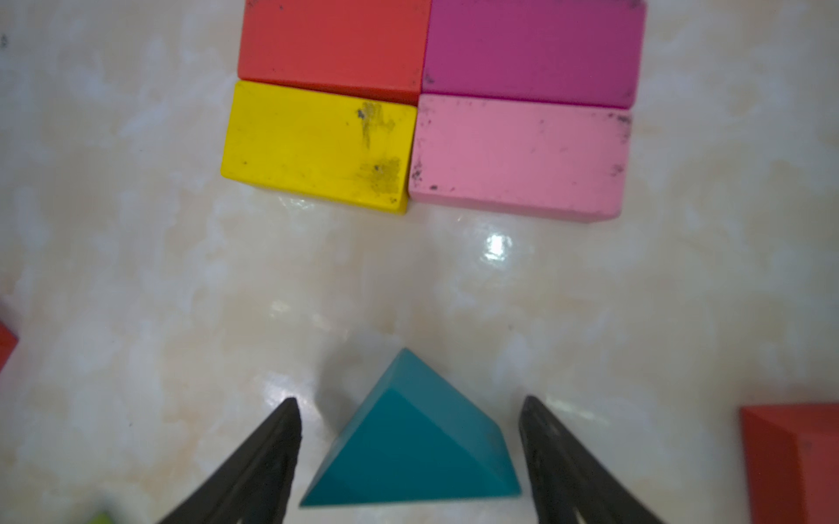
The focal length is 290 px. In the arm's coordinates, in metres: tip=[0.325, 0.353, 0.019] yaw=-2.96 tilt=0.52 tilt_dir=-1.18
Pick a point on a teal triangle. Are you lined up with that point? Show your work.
Teal triangle: pixel (409, 445)
Spot straight below the gripper: (411, 418)
Offset right in the picture: about 0.002 m
Offset up in the picture: about 0.007 m, ignoring height (the point only appears below the landing spot because of the viewpoint)
Picture right, in the arm's axes = (cos(yaw), sin(yaw)) = (cos(-2.96), sin(-2.96)) = (-0.984, -0.181)
Picture up, in the arm's axes = (-sin(yaw), cos(yaw)) = (0.181, -0.984)
Move = offset right * picture right + offset up * picture up = 0.002 * (-0.984, -0.181) + 0.007 * (0.181, -0.984) = (-0.001, -0.007) m
Target = tip + move = (0.325, 0.353) + (-0.001, -0.007) = (0.324, 0.346) m
Distance to move = sqrt((-0.001)^2 + (-0.007)^2) = 0.007 m
Lined up (within 0.02 m)? 0.007 < 0.02, so yes
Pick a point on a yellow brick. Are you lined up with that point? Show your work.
Yellow brick: pixel (318, 145)
Spot straight below the gripper: (411, 418)
Offset right in the picture: about -0.029 m
Offset up in the picture: about 0.082 m
Picture right, in the arm's axes = (cos(yaw), sin(yaw)) = (cos(-2.96), sin(-2.96)) = (-0.984, -0.181)
Picture up, in the arm's axes = (-sin(yaw), cos(yaw)) = (0.181, -0.984)
Move = offset right * picture right + offset up * picture up = -0.029 * (-0.984, -0.181) + 0.082 * (0.181, -0.984) = (0.043, -0.075) m
Target = tip + move = (0.325, 0.353) + (0.043, -0.075) = (0.368, 0.278) m
Distance to move = sqrt(0.043^2 + (-0.075)^2) = 0.086 m
Lined up (within 0.02 m)? 0.086 >= 0.02, so no
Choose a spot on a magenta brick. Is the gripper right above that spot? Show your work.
Magenta brick: pixel (530, 49)
Spot straight below the gripper: (411, 418)
Offset right in the picture: about 0.036 m
Offset up in the picture: about 0.105 m
Picture right, in the arm's axes = (cos(yaw), sin(yaw)) = (cos(-2.96), sin(-2.96)) = (-0.984, -0.181)
Picture up, in the arm's axes = (-sin(yaw), cos(yaw)) = (0.181, -0.984)
Move = offset right * picture right + offset up * picture up = 0.036 * (-0.984, -0.181) + 0.105 * (0.181, -0.984) = (-0.016, -0.110) m
Target = tip + move = (0.325, 0.353) + (-0.016, -0.110) = (0.309, 0.243) m
Distance to move = sqrt((-0.016)^2 + (-0.110)^2) = 0.111 m
Lined up (within 0.02 m)? 0.111 >= 0.02, so no
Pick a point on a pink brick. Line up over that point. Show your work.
Pink brick: pixel (517, 159)
Spot straight below the gripper: (411, 418)
Offset right in the picture: about 0.031 m
Offset up in the picture: about 0.076 m
Picture right, in the arm's axes = (cos(yaw), sin(yaw)) = (cos(-2.96), sin(-2.96)) = (-0.984, -0.181)
Picture up, in the arm's axes = (-sin(yaw), cos(yaw)) = (0.181, -0.984)
Move = offset right * picture right + offset up * picture up = 0.031 * (-0.984, -0.181) + 0.076 * (0.181, -0.984) = (-0.017, -0.080) m
Target = tip + move = (0.325, 0.353) + (-0.017, -0.080) = (0.308, 0.273) m
Distance to move = sqrt((-0.017)^2 + (-0.080)^2) = 0.082 m
Lined up before the move (within 0.02 m)? 0.082 >= 0.02, so no
